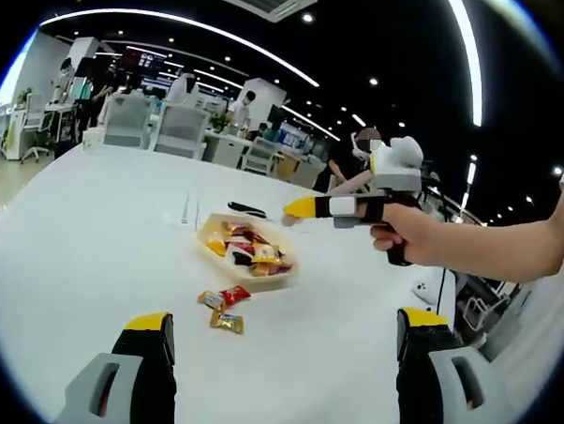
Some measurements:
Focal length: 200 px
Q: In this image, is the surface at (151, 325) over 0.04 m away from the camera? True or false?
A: True
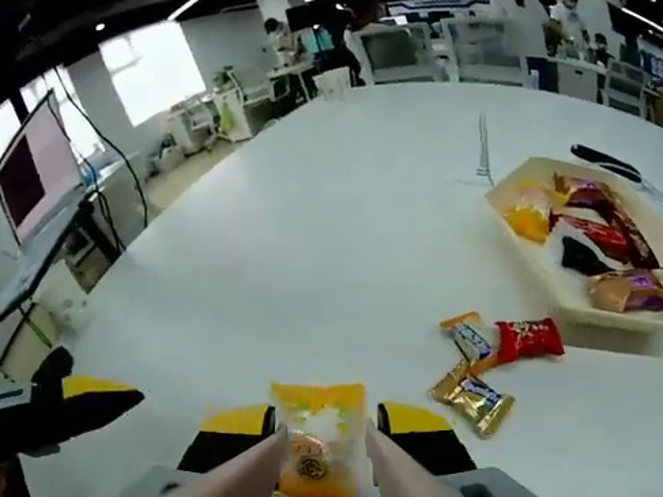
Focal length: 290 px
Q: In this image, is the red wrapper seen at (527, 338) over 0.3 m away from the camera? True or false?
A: False
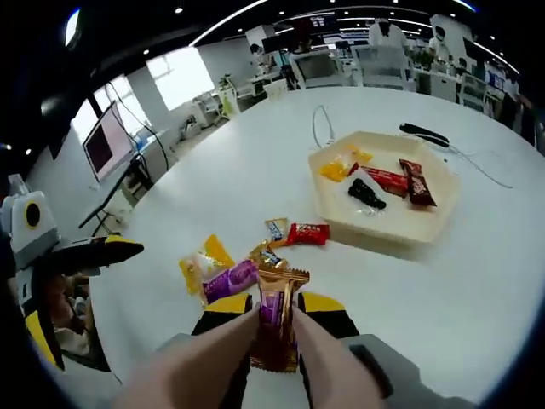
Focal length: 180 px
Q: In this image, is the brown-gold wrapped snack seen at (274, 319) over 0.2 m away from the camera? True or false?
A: False
